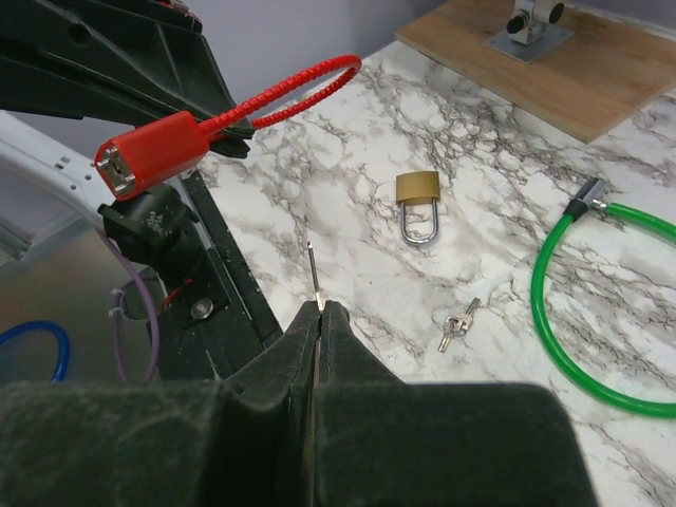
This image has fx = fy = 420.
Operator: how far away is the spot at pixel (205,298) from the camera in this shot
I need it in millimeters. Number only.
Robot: 544
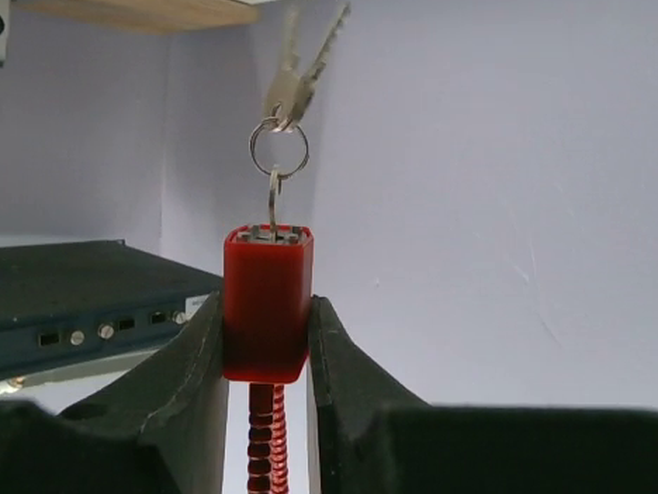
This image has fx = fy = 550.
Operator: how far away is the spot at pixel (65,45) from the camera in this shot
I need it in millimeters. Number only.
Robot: 645
